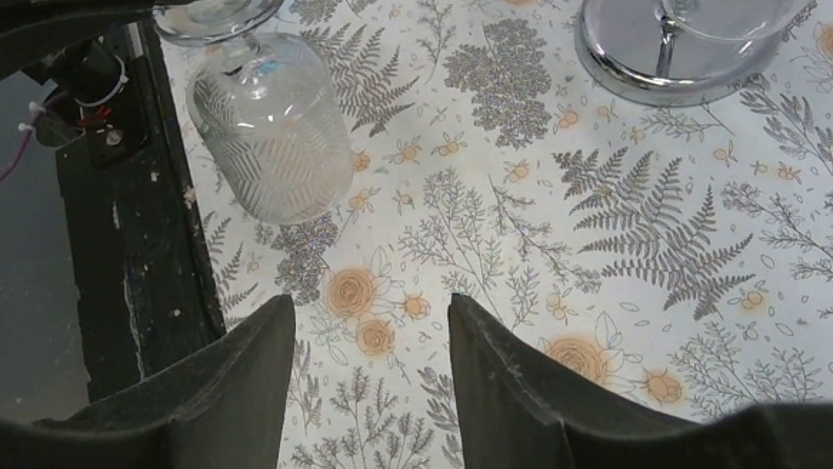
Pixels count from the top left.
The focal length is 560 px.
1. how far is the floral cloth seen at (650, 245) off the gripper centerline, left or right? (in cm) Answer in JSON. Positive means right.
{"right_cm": 19.2}
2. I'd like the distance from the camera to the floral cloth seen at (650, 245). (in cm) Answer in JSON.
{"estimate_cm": 39.0}
